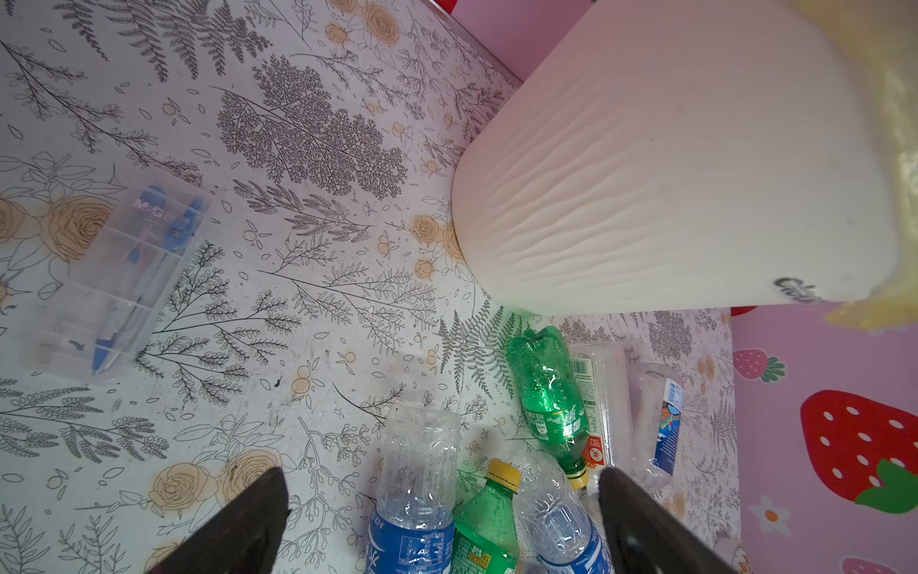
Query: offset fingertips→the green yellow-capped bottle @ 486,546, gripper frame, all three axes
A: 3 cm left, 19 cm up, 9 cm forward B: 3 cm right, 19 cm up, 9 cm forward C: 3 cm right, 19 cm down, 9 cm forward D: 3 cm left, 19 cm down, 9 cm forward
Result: C
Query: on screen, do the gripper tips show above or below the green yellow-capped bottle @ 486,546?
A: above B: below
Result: A
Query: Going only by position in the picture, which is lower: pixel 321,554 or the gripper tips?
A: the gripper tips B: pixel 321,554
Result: B
